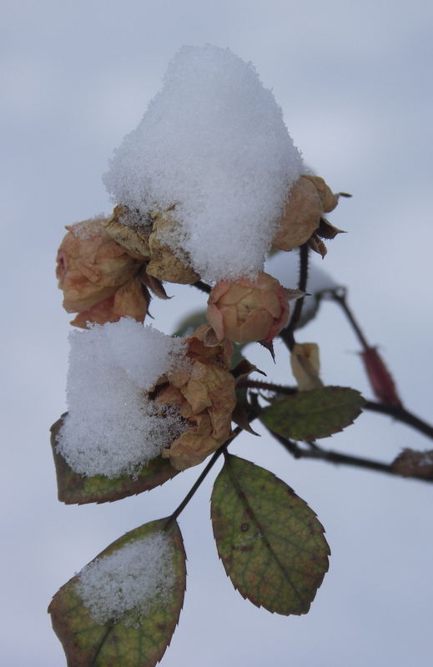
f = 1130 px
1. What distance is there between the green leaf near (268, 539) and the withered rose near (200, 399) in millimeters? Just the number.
34
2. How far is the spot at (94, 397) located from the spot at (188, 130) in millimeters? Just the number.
62
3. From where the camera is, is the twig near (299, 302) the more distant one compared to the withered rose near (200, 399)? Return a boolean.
True
